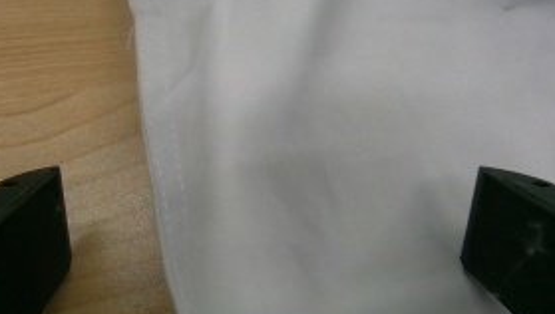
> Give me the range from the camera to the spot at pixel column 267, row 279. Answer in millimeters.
95
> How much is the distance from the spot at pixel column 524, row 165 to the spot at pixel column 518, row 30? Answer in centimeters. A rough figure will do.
5
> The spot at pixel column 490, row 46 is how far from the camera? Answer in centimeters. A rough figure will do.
13
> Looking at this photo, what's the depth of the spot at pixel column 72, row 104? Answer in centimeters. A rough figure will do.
11
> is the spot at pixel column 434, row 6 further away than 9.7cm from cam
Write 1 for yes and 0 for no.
1
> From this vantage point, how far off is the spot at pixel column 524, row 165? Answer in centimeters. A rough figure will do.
12
